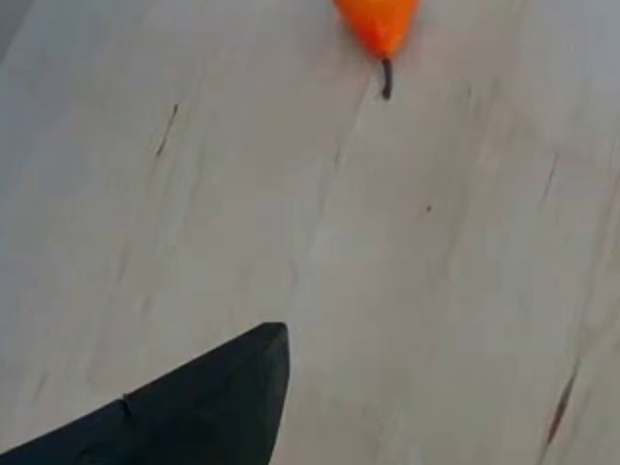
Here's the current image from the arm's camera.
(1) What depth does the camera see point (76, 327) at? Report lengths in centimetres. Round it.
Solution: 23 centimetres from the camera.
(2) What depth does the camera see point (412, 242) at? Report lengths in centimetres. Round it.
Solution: 22 centimetres from the camera.
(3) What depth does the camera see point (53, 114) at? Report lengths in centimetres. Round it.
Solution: 26 centimetres from the camera.
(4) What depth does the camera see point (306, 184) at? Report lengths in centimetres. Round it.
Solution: 23 centimetres from the camera.
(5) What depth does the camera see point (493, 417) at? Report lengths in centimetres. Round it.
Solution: 20 centimetres from the camera.
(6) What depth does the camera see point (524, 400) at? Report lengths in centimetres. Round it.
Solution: 20 centimetres from the camera.
